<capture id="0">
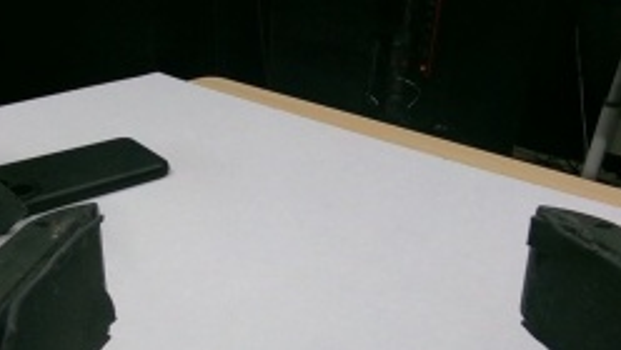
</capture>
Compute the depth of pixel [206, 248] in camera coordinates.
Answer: approximately 335 mm
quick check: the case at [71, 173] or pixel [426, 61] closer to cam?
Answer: the case at [71, 173]
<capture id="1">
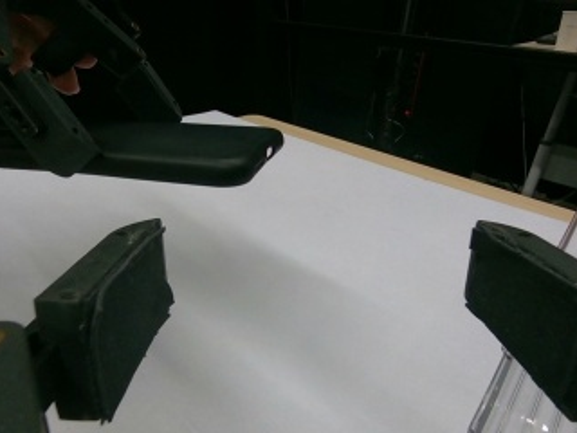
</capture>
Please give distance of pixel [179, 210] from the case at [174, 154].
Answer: approximately 222 mm
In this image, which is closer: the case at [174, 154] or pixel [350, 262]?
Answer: the case at [174, 154]
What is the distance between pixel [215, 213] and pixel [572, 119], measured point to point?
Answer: approximately 1891 mm
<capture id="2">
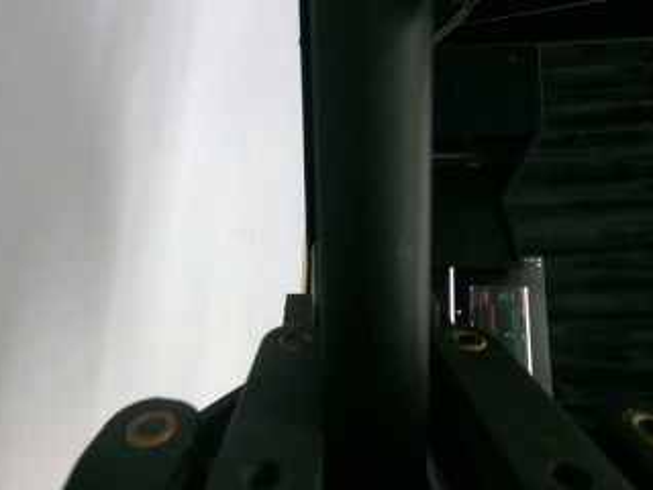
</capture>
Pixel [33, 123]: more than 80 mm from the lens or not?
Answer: yes
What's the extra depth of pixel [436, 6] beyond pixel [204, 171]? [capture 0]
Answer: approximately 1632 mm
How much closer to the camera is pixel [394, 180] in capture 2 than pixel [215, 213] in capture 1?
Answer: 326 mm
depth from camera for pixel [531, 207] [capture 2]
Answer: approximately 2072 mm
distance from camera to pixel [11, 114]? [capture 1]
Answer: approximately 146 mm
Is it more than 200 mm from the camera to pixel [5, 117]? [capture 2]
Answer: no
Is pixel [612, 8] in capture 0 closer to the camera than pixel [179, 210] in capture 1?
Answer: no
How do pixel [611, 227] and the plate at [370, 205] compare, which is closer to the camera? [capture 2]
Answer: the plate at [370, 205]
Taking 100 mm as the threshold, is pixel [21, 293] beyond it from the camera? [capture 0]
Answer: no
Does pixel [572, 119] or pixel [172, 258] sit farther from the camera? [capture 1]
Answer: pixel [572, 119]
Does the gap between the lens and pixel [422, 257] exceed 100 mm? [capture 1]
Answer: yes
